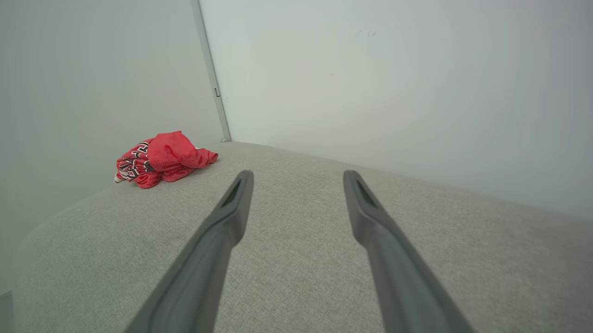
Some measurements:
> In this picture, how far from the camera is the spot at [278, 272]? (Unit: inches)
The depth is 9.5 in.
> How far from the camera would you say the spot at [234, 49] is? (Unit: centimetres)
The camera is 82.5 cm from the spot at [234, 49].
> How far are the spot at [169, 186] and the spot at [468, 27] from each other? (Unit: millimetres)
656 mm
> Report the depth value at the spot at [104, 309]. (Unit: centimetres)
Approximately 23.1 cm.
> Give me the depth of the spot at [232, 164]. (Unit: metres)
0.505 m.
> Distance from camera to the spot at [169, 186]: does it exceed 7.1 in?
Yes.
